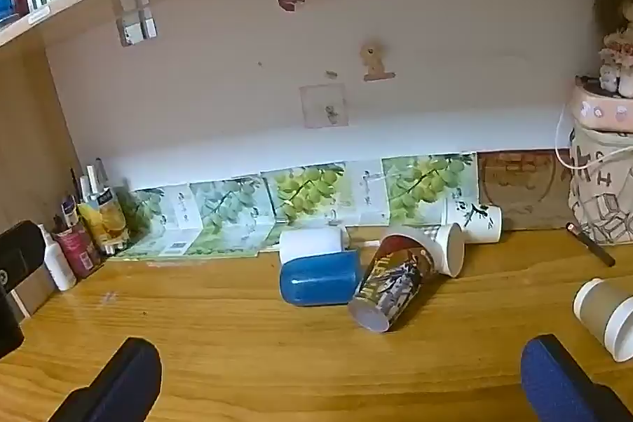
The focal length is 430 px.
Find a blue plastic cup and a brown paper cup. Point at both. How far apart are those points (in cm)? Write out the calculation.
Blue plastic cup: at (326, 277), depth ≈ 54.9 cm
Brown paper cup: at (399, 268), depth ≈ 50.0 cm
Offset in the image plane ≈ 8.9 cm
Depth offset = 54.9 - 50.0 = 4.9 cm
Distance = √(offset in the image plane² + depth offset²) = √(8.9² + 4.9²) = 10.2 cm
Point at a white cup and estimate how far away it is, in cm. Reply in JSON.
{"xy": [622, 319], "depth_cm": 35.7}
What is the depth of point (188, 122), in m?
0.729
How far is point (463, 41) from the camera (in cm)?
59.3
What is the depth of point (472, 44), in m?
0.592
